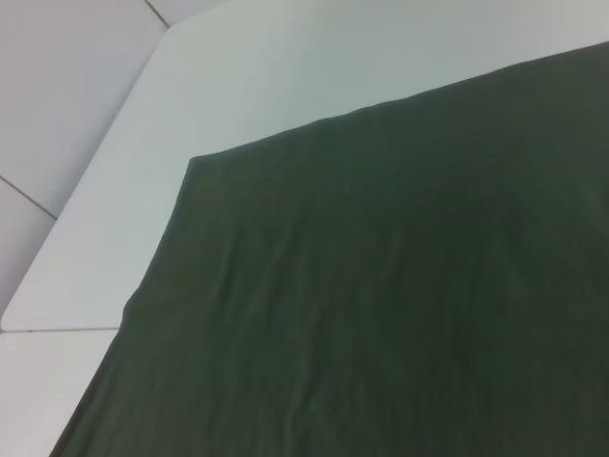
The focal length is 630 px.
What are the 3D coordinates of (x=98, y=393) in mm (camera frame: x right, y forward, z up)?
(-193, 592, -154)

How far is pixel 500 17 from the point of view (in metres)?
0.586

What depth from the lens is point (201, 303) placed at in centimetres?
58.4

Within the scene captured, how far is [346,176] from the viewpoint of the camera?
576mm

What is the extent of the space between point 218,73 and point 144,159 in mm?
152

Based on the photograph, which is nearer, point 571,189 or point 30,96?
point 571,189

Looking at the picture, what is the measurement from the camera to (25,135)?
856 mm

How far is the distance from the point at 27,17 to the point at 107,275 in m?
0.396

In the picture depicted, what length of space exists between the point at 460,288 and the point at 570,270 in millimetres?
71

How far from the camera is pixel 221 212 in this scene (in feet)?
2.142

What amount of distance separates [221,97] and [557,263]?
51.4 cm

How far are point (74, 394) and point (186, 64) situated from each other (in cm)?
50.8

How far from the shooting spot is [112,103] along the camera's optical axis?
0.966 metres

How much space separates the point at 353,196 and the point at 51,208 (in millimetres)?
520

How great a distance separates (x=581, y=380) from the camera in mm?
355

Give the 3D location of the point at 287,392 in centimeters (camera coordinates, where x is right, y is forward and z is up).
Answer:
(-1.3, 46.7, -12.2)

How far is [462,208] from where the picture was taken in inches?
18.76

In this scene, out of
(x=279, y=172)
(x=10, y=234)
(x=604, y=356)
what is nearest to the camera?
(x=604, y=356)

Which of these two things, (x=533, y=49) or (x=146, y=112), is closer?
(x=533, y=49)

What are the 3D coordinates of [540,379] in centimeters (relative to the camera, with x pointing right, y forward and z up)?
(13.7, 36.8, -8.8)

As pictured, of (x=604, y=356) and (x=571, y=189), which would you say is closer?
(x=604, y=356)

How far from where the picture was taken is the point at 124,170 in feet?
2.761

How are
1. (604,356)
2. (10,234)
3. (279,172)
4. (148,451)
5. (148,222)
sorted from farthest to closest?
(10,234) > (148,222) > (279,172) > (148,451) > (604,356)
